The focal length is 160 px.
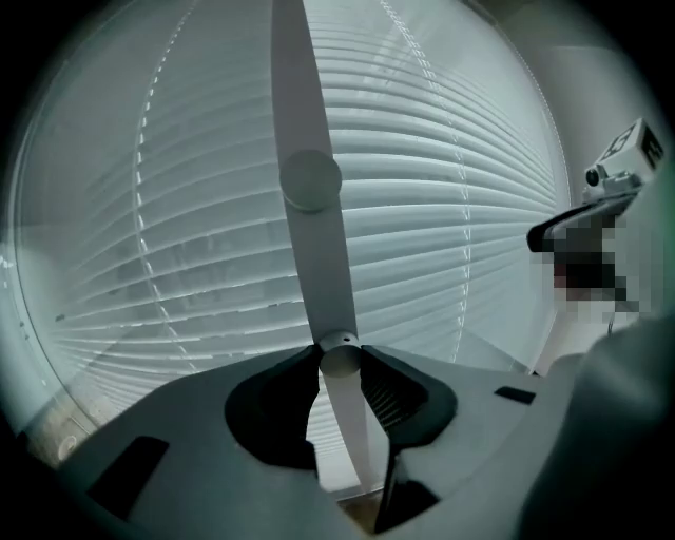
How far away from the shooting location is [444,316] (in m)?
0.178

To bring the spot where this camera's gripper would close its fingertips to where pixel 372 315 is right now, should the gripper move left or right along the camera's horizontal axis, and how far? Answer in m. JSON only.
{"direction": "right", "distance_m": 0.025}

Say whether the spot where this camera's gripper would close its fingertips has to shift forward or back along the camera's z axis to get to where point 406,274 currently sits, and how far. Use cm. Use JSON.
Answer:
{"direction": "forward", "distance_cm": 4.2}

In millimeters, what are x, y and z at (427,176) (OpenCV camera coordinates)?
(90, -95, 136)

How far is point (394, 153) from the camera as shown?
12.3cm

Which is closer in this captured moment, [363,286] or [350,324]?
[350,324]

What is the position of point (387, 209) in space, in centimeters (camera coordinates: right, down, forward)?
(4.4, -5.4, 13.3)

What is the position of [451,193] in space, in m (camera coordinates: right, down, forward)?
(0.127, -0.086, 0.147)

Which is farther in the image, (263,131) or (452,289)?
(452,289)

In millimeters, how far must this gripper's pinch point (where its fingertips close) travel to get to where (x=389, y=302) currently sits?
65

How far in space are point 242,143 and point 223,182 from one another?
33 mm

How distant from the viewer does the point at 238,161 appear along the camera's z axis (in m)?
0.092

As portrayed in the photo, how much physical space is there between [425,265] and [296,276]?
13.0cm

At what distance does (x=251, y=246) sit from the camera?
0.358 feet

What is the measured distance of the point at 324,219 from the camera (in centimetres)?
9.2

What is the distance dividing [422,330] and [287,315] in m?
0.154

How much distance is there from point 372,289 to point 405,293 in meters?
0.040

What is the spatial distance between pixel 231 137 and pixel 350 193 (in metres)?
0.104

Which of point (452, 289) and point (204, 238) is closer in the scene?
point (204, 238)

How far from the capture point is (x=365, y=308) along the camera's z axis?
146 mm

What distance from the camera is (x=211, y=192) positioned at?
0.092 meters

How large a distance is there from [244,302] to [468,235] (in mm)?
254

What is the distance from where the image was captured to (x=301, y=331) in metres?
0.132

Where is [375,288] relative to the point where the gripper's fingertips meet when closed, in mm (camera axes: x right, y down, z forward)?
(27, -36, 36)

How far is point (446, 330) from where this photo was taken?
0.602 feet
